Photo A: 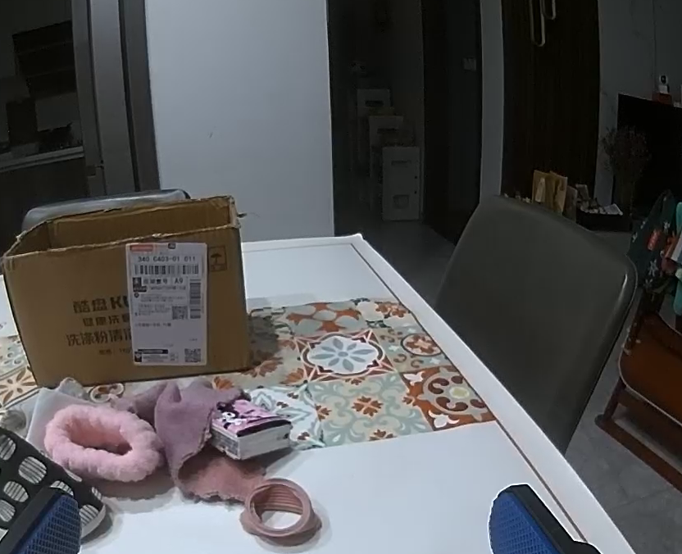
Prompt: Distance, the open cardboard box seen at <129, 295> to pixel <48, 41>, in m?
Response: Best guess: 3.65 m.

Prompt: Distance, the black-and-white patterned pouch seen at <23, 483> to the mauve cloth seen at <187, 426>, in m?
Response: approx 0.13 m

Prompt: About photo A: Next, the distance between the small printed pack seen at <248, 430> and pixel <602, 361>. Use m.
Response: About 0.32 m.

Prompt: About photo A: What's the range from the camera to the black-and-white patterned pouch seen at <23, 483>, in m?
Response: 0.26 m or so.

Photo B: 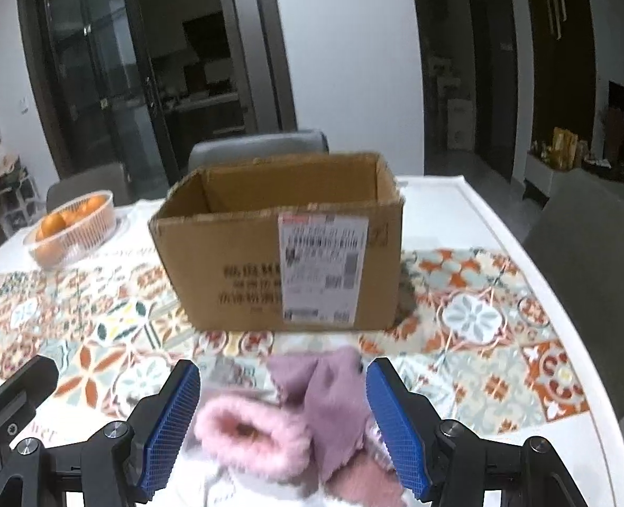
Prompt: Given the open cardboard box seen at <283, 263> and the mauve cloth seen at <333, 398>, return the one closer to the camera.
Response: The mauve cloth is closer.

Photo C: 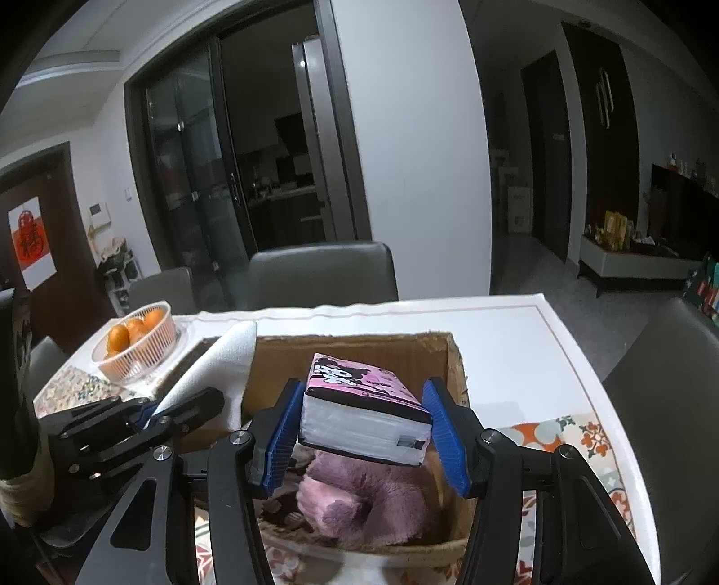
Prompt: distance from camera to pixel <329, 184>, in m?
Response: About 1.36 m.

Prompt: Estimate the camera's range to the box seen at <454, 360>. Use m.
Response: The box seen at <454, 360> sits about 0.17 m away.

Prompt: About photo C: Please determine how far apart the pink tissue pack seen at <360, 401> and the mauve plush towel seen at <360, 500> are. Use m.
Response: Estimated: 0.10 m.

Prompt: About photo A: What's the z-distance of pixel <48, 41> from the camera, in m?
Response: 2.98 m.

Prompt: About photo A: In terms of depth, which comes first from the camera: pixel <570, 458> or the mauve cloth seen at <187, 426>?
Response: The mauve cloth seen at <187, 426>, it seems.

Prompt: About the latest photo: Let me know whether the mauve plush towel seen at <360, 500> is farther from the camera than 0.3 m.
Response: No.

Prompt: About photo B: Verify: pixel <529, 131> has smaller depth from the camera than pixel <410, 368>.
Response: No.

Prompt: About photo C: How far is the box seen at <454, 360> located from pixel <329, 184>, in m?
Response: Estimated: 1.40 m.

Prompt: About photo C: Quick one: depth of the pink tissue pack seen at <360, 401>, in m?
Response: Looks like 0.10 m.

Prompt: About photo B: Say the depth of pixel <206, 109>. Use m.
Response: I'd estimate 3.13 m.

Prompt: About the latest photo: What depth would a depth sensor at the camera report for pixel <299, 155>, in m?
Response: The camera is 3.14 m from pixel <299, 155>.

